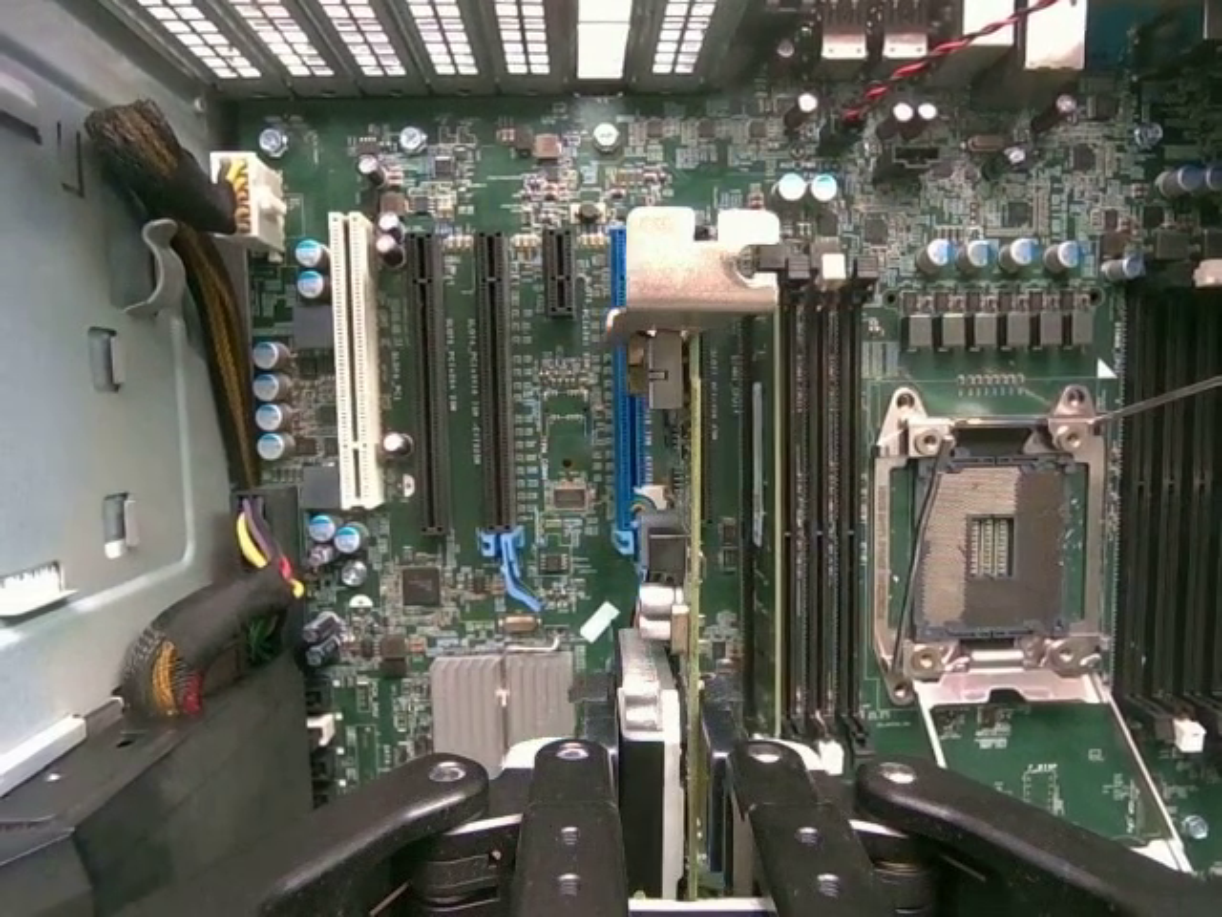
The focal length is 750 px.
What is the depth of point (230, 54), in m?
0.196
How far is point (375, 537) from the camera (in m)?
0.235
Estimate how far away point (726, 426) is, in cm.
23.5
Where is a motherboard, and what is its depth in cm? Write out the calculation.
Location: (854, 478)
Opposite edges: (263, 479), (1119, 471)
Apparent span = sqrt((1119 - 263)^2 + (479 - 471)^2) = 856 px
Real span ≈ 27.2 cm
Distance = focal length * real span / apparent span = 750 * 27.2 / 856 = 23.8 cm
